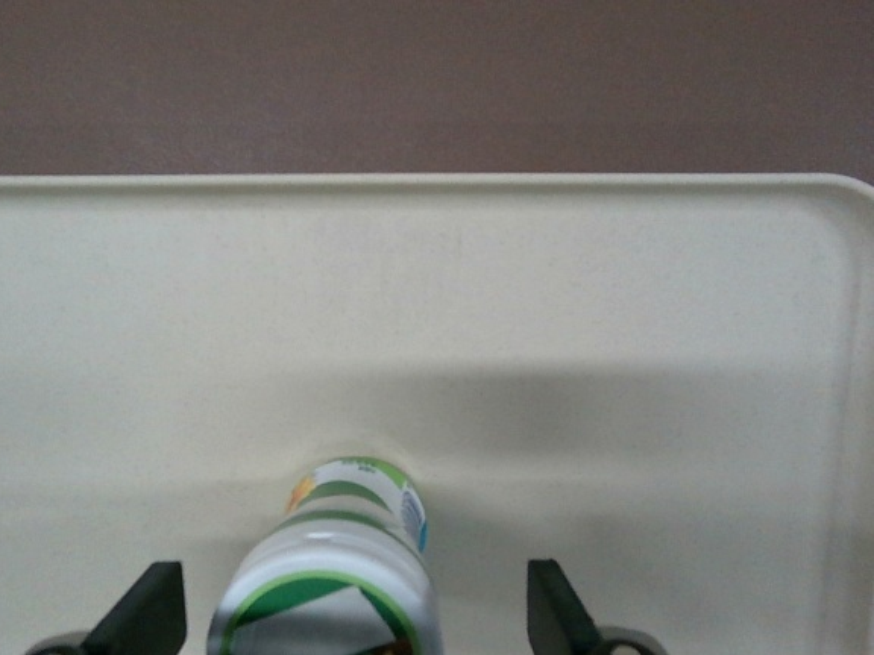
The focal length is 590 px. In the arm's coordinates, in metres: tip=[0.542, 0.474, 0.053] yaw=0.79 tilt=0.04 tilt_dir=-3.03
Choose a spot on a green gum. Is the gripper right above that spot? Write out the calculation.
Green gum: at (334, 614)
Going straight down, the gripper lands at: (358, 565)
Gap right in the picture: about -0.003 m
Gap up in the picture: about 0.000 m
Picture right, in the arm's axes = (cos(yaw), sin(yaw)) = (cos(0.79), sin(0.79)) = (0.704, 0.710)
Picture up, in the arm's axes = (-sin(yaw), cos(yaw)) = (-0.710, 0.704)
Move = gap right * picture right + gap up * picture up = -0.003 * (0.704, 0.710) + 0.000 * (-0.710, 0.704) = (-0.002, -0.002) m
Target = tip + move = (0.542, 0.474) + (-0.002, -0.002) = (0.540, 0.472) m
Distance to move = sqrt((-0.002)^2 + (-0.002)^2) = 0.003 m
Lined up (within 0.02 m)? 0.003 < 0.02, so yes
